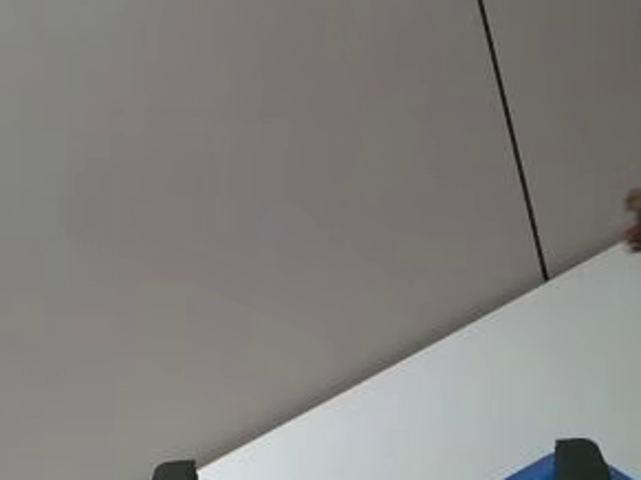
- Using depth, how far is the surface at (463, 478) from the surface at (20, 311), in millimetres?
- 259 mm
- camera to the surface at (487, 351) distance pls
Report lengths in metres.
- 0.584 m
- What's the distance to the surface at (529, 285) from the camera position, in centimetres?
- 65.2 cm
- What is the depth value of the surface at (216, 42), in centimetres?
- 50.7 cm
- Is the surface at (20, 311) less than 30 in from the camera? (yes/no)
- yes
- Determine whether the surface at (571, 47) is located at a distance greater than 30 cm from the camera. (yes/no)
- yes
